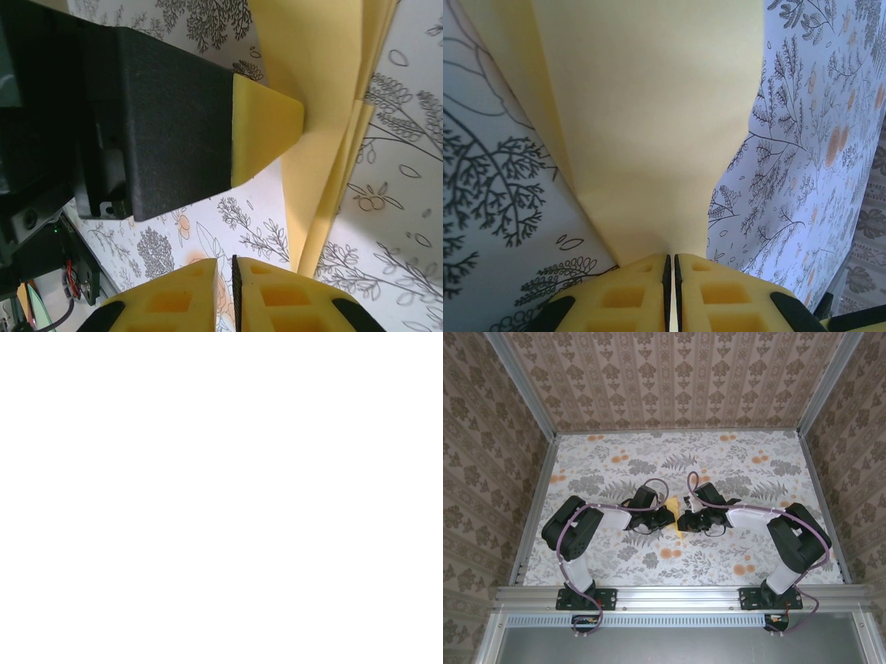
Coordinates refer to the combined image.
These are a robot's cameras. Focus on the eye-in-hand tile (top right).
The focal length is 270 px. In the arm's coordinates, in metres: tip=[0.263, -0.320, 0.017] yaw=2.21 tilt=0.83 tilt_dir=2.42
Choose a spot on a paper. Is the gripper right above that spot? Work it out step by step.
Paper: pixel (650, 124)
Spot straight below the gripper: (663, 260)
Gap right in the picture ≈ -0.004 m
Gap up in the picture ≈ 0.049 m
Picture right, in the arm's axes = (cos(yaw), sin(yaw)) = (cos(2.21), sin(2.21)) = (-0.597, 0.803)
Picture up, in the arm's axes = (-sin(yaw), cos(yaw)) = (-0.803, -0.597)
Move = gap right * picture right + gap up * picture up = -0.004 * (-0.597, 0.803) + 0.049 * (-0.803, -0.597) = (-0.037, -0.032) m
Goal = tip + move = (0.263, -0.320) + (-0.037, -0.032) = (0.226, -0.352) m
Distance to move = sqrt((-0.037)^2 + (-0.032)^2) = 0.049 m
Lined up (within 0.02 m)? 0.049 >= 0.02, so no
